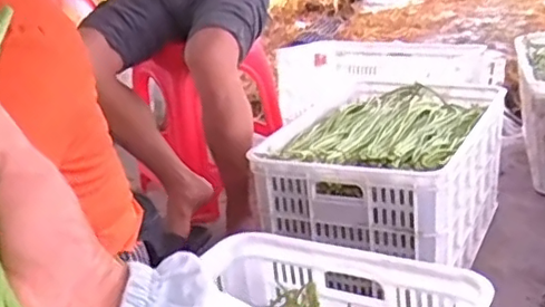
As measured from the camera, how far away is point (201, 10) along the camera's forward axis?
1.551 metres

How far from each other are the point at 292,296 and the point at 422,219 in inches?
12.24

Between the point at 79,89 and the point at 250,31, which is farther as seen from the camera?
the point at 250,31

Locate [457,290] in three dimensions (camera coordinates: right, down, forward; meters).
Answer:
(0.241, 0.178, 0.809)

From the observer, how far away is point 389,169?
1147 millimetres

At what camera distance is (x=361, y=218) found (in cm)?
119.9

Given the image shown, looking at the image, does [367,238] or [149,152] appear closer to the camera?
[367,238]

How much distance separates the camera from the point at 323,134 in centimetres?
143.0

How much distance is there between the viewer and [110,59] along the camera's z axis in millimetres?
1501

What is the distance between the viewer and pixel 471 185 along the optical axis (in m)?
1.293

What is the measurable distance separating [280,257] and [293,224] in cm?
31.6

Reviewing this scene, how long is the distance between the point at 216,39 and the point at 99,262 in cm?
112.4

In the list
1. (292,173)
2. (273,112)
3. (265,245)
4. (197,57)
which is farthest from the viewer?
(273,112)

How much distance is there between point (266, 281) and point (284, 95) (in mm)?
1086

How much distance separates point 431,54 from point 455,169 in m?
0.826

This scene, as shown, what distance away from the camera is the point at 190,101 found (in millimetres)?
1606

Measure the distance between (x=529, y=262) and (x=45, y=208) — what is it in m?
1.323

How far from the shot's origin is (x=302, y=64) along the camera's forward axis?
6.306 ft

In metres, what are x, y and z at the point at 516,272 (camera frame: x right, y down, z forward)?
(0.539, 0.263, 1.369)

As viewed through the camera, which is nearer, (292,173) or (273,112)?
(292,173)

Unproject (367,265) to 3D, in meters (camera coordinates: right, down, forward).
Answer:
(0.134, 0.158, 0.887)

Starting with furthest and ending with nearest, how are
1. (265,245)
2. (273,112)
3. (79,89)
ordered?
(273,112) → (265,245) → (79,89)

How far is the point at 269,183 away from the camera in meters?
1.261
